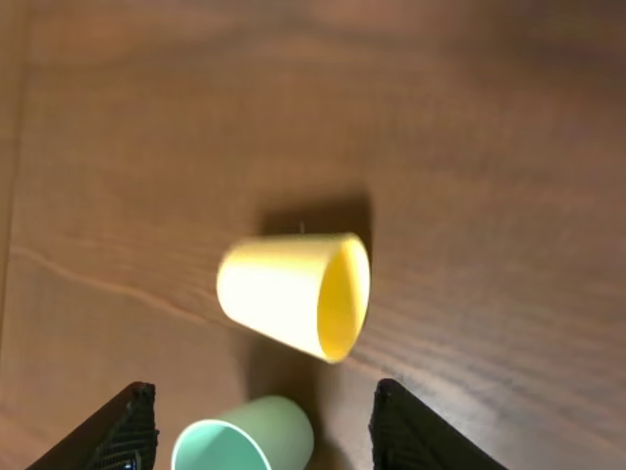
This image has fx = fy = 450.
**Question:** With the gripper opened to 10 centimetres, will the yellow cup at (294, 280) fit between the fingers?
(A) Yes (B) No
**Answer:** A

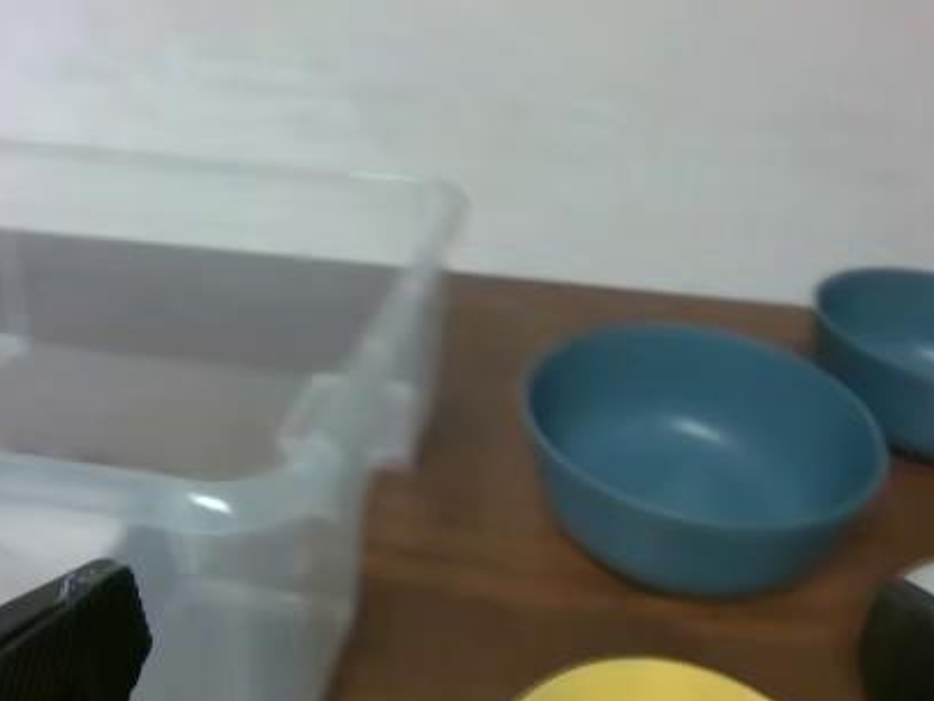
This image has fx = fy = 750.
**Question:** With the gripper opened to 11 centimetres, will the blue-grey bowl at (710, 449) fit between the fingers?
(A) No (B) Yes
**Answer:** A

